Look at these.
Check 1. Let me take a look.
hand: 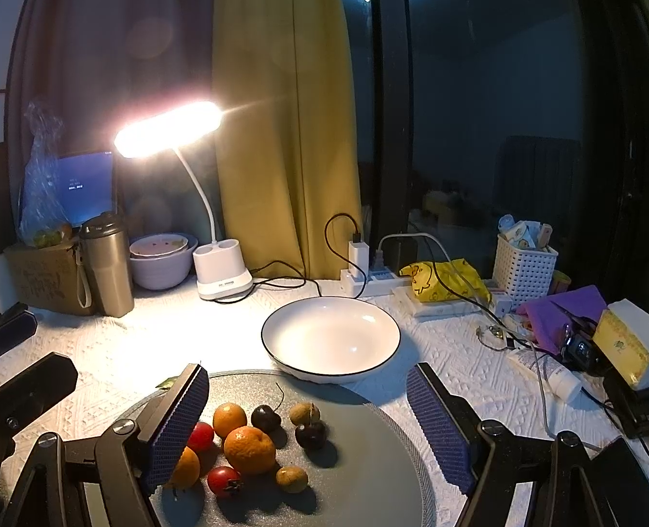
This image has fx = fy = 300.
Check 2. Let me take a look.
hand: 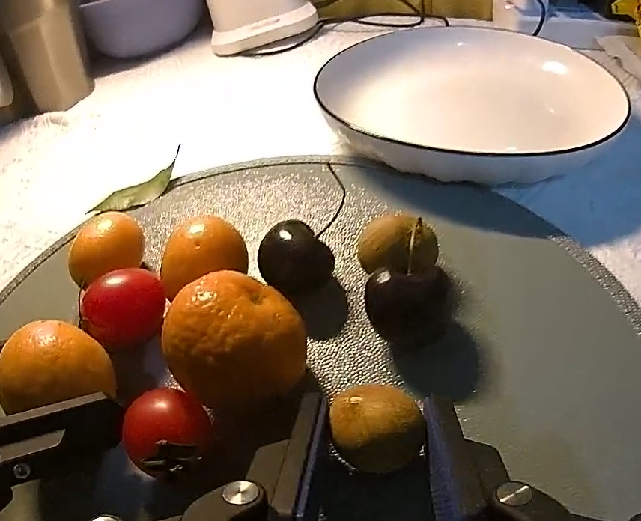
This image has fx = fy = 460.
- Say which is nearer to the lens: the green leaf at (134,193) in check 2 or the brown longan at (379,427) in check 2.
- The brown longan is in front.
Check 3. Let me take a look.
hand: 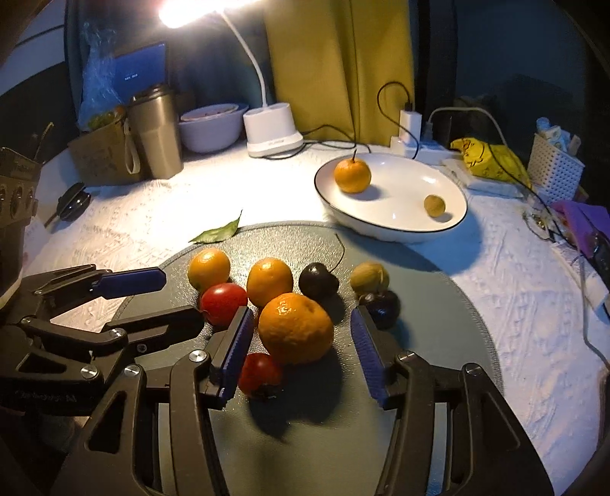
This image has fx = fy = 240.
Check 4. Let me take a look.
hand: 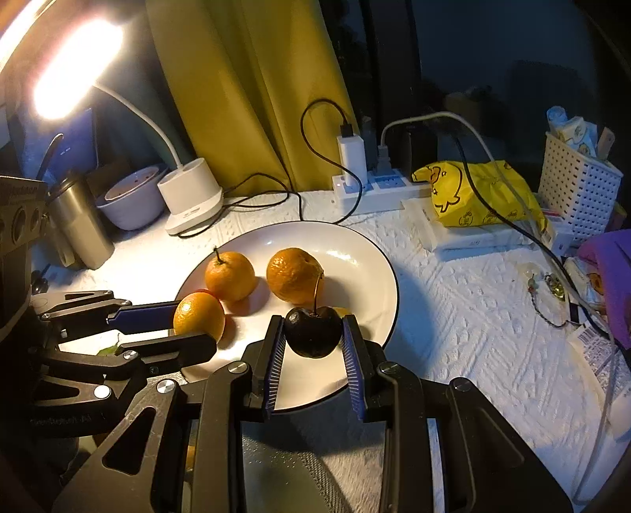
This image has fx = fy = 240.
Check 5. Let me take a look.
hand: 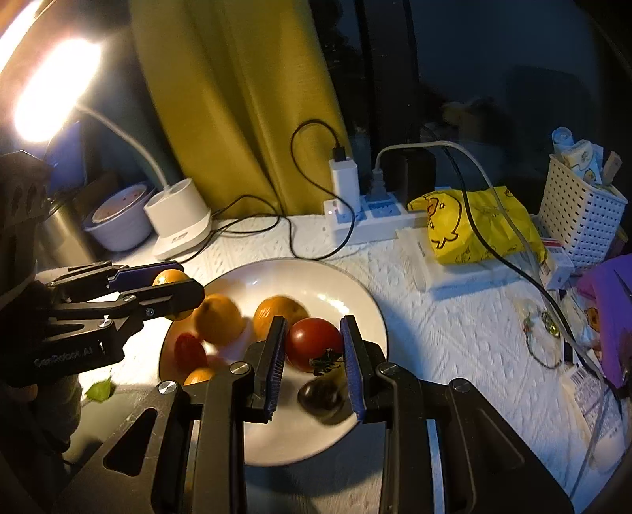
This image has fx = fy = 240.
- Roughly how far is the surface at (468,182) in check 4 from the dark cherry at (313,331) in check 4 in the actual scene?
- I'd say 7.5 inches.
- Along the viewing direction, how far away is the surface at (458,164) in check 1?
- Roughly 22.8 inches.
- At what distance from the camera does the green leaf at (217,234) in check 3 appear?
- The camera is 9.2 inches from the green leaf at (217,234) in check 3.
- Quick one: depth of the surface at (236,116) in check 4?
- The surface at (236,116) in check 4 sits about 11.0 inches away.
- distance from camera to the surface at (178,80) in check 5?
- 8.1 inches, roughly.
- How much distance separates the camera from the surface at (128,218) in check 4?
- The camera is 12.8 inches from the surface at (128,218) in check 4.
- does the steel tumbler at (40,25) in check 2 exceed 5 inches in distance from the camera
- Yep
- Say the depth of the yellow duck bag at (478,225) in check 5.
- Approximately 6.7 inches.
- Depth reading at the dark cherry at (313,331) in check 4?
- About 4.3 inches from the camera.
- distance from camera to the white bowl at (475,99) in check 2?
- Roughly 10.1 inches.
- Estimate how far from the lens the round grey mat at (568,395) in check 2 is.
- 4.9 inches, roughly.
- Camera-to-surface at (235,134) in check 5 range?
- It's about 10.3 inches away.
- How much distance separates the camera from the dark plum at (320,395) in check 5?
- 5.1 inches, roughly.
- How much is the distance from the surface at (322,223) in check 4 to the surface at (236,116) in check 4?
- Roughly 8.0 inches in a straight line.
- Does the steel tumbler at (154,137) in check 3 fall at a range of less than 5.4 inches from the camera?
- Nope
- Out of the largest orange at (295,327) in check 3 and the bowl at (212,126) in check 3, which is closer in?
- The largest orange is closest.
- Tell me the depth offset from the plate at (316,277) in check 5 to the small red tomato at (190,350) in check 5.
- Looks like -2.1 inches.
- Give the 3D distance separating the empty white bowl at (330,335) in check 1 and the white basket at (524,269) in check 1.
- Straight line: 13.7 inches.
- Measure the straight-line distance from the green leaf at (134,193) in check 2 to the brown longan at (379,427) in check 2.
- Best guess: 7.9 inches.
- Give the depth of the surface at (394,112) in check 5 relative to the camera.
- That's 10.7 inches.
